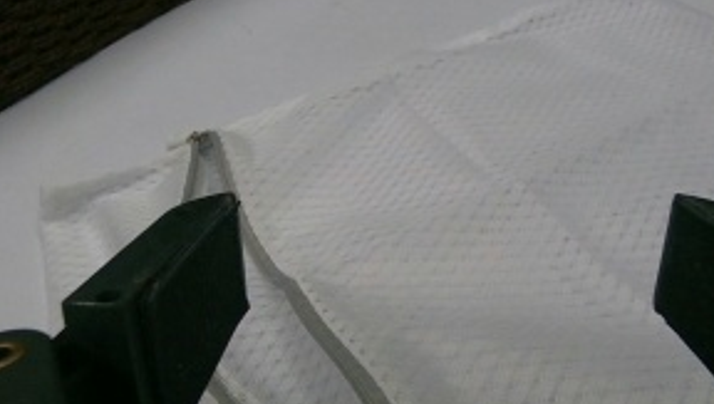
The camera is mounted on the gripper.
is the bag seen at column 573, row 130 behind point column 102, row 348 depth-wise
Yes.

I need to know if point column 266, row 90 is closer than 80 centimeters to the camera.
Yes.

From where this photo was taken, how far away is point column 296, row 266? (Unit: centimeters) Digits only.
22

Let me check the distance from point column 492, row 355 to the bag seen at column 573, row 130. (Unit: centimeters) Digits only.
13

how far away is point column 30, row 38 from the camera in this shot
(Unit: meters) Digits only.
0.37

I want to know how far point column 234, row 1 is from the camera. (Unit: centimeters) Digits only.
45

